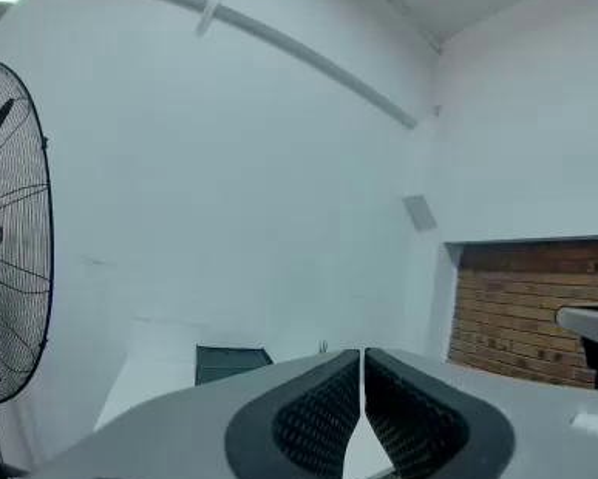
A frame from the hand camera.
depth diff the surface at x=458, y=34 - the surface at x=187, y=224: 36 cm
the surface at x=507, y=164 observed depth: 85 cm
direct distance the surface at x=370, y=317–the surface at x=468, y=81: 171 cm
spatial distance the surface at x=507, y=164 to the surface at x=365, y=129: 81 cm
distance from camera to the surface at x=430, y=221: 119 cm
